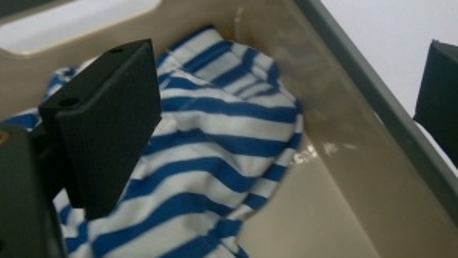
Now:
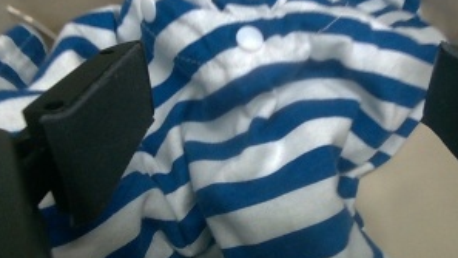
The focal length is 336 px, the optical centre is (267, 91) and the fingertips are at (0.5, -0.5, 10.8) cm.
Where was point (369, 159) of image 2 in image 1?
[242, 202]
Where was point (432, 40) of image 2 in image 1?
[280, 103]
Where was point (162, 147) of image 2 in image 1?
[69, 217]
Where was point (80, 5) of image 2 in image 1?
[4, 111]
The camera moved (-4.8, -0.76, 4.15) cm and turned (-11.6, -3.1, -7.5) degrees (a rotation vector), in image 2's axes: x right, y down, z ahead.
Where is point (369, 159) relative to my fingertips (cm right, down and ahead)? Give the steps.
Same point in image 1: (242, 202)
Lens distortion: small
Without the rotation = (242, 202) rotated by (11.6, 3.1, 7.5) degrees = (252, 127)
Parallax in x = 252 − 369 = -117 px
Pixels from centre = 252 − 267 = -15 px
Depth = (focal length × move right − pixels from centre × move ahead) / parallax = (336 × (-4.8) − (-15) × 4.15) / (-117) = (-1612.8 − (-62.25)) / (-117) = -1550.55 / (-117) = 13.3 cm
Right of the camera = (x − centre x) × depth / focal length = (369 − 267) × 13.3 / 336 = 4.0 cm
Down from the camera = (y − centre y) × depth / focal length = (159 − 91) × 13.3 / 336 = 2.7 cm
Offset = (right, down, depth) − fingertips = (4.0, 2.7, 13.3) − (0.5, -0.5, 10.8) = (3.5, 3.2, 2.5) cm
Would the fingertips close on that exact spot? no
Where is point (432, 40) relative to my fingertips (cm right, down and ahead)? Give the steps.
Same point in image 1: (280, 103)
Lens distortion: small
Without the rotation = (280, 103) rotated by (11.6, 3.1, 7.5) degrees = (301, 37)
Parallax in x = 301 − 432 = -131 px
Pixels from centre = 301 − 267 = 34 px
Depth = (focal length × move right − pixels from centre × move ahead) / parallax = (336 × (-4.8) − 34 × 4.15) / (-131) = (-1612.8 − 141.1) / (-131) = -1753.9 / (-131) = 13.4 cm
Right of the camera = (x − centre x) × depth / focal length = (432 − 267) × 13.4 / 336 = 6.6 cm
Down from the camera = (y − centre y) × depth / focal length = (40 − 91) × 13.4 / 336 = -2.0 cm
Offset = (right, down, depth) − fingertips = (6.6, -2.0, 13.4) − (0.5, -0.5, 10.8) = (6.1, -1.5, 2.6) cm
Would the fingertips close on that exact spot? no
